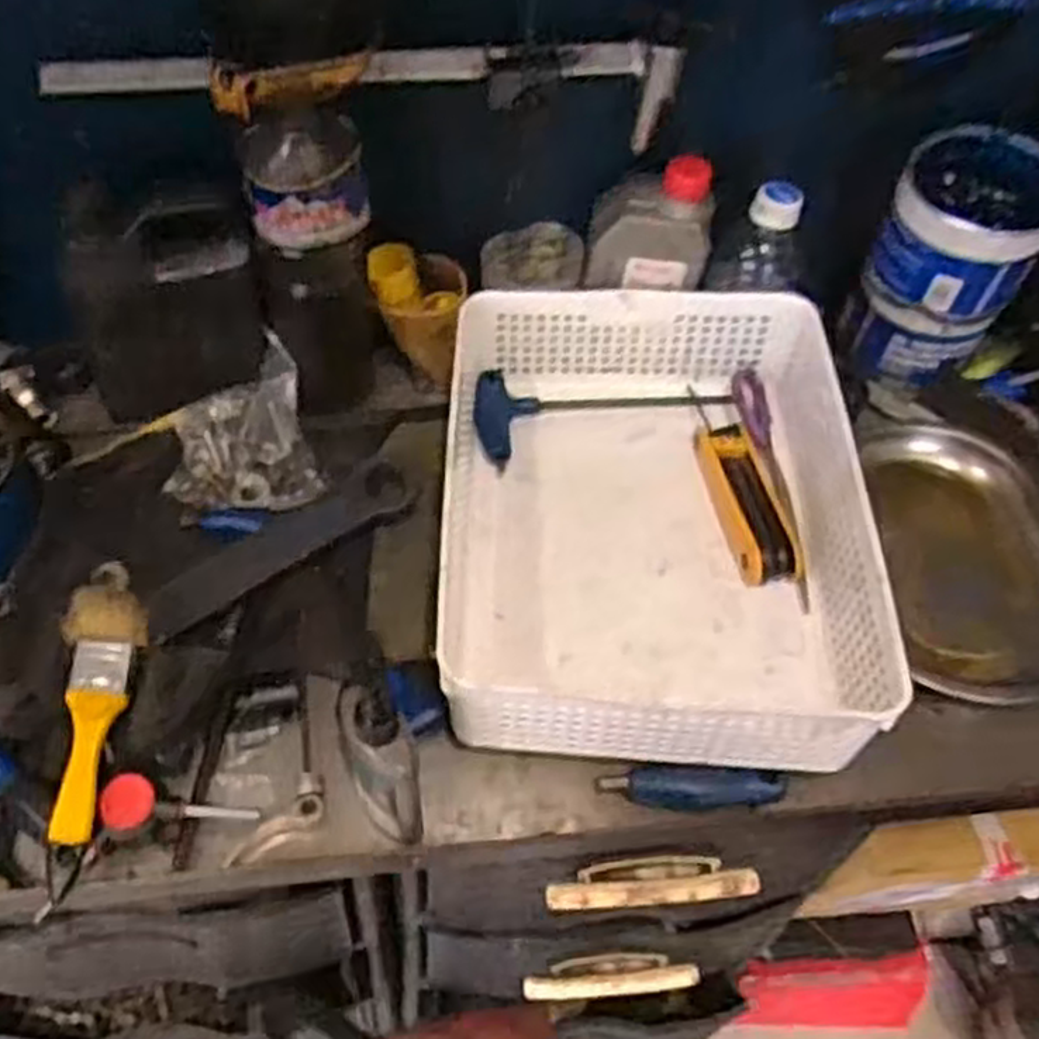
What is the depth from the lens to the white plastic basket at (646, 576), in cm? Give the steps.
Edge pixels: (674, 291), (674, 764)
Actual size across the view: about 30.5 cm
Size in the image = 764 - 291 = 473 px
Focal length: about 1040 px
Depth = focal length * actual size / size in the image = 1040 * 30.5 / 473 = 67.1 cm
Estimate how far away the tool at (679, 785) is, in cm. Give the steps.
Edge pixels: (595, 785), (785, 792)
Actual size across the view: about 10.9 cm
Size in the image = sqrt((785 - 595)^2 + (792 - 785)^2) = 190 px
Depth = focal length * actual size / size in the image = 1040 * 10.9 / 190 = 59.7 cm
